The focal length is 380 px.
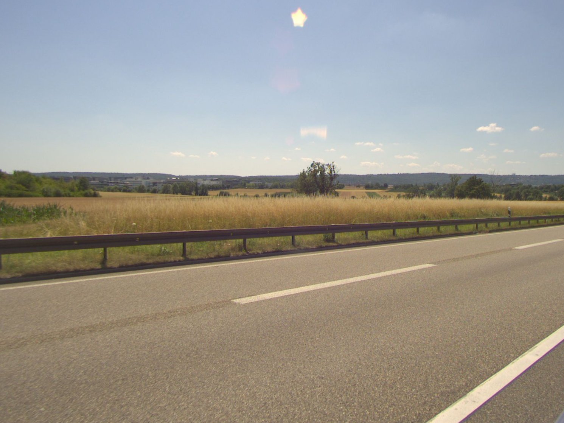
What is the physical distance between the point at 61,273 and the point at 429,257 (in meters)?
9.26

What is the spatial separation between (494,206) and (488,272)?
85.8ft

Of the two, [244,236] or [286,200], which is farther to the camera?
[286,200]

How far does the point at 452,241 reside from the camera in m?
15.5

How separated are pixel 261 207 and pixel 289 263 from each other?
22.1ft

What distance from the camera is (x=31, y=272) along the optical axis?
25.5 feet

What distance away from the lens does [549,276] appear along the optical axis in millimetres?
7949

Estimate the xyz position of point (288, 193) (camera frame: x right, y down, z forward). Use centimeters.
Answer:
(35, -83, 1834)

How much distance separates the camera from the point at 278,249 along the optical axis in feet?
38.6

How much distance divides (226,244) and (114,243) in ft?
11.1

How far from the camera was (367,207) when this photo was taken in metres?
20.4

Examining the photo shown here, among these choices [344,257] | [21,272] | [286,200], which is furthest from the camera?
[286,200]

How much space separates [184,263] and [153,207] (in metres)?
4.70

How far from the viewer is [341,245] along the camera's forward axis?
44.0ft

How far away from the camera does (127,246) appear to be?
34.5 feet

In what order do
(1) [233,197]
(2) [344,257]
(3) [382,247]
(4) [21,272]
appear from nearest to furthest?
(4) [21,272], (2) [344,257], (3) [382,247], (1) [233,197]

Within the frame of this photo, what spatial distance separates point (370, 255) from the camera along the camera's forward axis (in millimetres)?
11199

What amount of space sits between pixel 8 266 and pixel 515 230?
24273 mm

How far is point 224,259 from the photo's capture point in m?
10.4

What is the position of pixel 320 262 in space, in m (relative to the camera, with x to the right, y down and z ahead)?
(1.03, 1.29, 9.88)

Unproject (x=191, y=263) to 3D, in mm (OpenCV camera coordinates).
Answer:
(-2307, 1282, 9661)

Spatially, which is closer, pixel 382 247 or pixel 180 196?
pixel 382 247

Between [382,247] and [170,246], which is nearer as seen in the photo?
[170,246]
